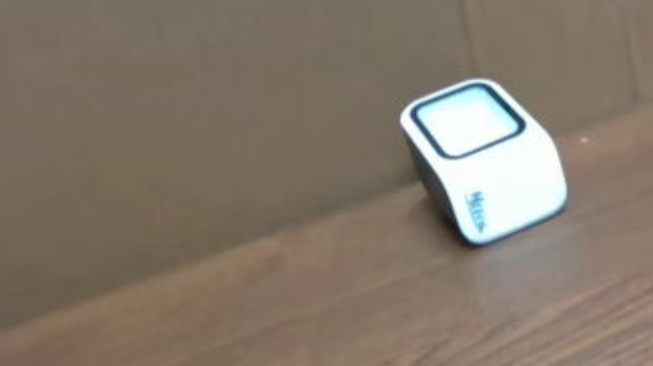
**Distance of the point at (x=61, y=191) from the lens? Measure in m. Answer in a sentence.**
From the look of it, the point at (x=61, y=191) is 0.65 m from the camera.

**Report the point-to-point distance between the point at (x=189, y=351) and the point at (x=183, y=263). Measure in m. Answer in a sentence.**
Going straight from the point at (x=189, y=351) to the point at (x=183, y=263) covers 0.20 m.

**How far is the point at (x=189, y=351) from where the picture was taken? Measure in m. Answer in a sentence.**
Relative to the camera, the point at (x=189, y=351) sits at a depth of 0.49 m.

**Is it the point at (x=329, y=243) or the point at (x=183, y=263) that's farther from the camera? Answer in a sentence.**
Of the point at (x=329, y=243) and the point at (x=183, y=263), the more remote from the camera is the point at (x=183, y=263).

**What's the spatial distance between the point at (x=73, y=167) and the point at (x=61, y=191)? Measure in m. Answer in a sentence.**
The Euclidean distance from the point at (x=73, y=167) to the point at (x=61, y=191) measures 0.03 m.

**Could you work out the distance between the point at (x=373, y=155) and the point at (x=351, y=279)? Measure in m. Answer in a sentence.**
The 3D distance between the point at (x=373, y=155) and the point at (x=351, y=279) comes to 0.17 m.

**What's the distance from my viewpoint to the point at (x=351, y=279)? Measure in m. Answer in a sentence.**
The point at (x=351, y=279) is at a depth of 0.51 m.

